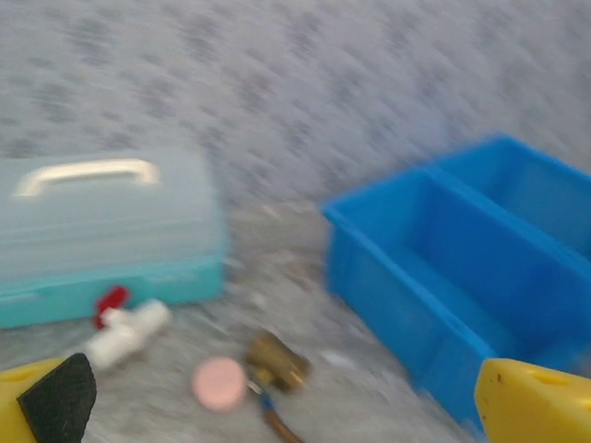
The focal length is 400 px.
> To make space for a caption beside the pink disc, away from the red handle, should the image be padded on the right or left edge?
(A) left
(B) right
B
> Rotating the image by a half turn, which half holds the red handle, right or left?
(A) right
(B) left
A
